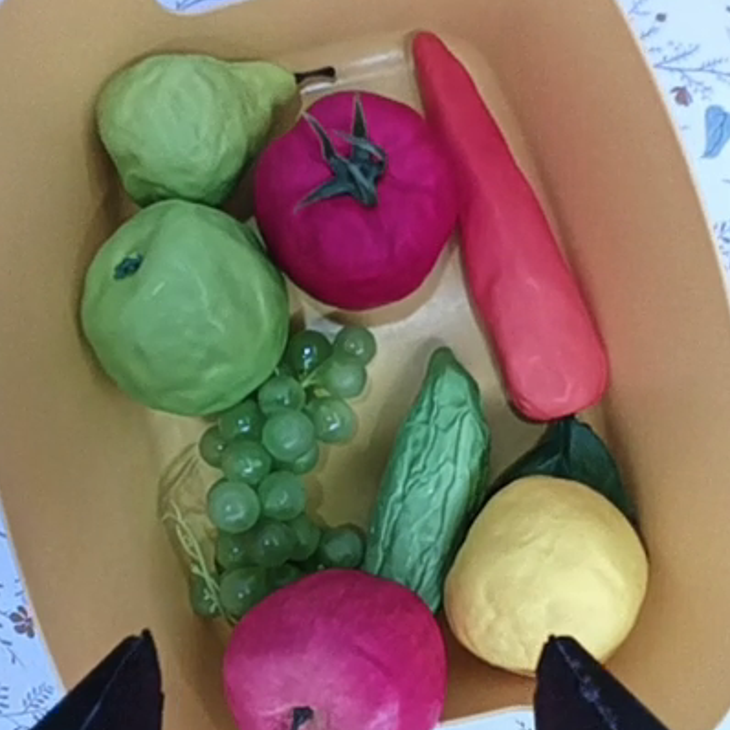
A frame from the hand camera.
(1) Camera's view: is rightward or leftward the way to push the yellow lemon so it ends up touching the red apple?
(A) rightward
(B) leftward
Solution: B
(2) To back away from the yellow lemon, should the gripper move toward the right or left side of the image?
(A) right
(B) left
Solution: B
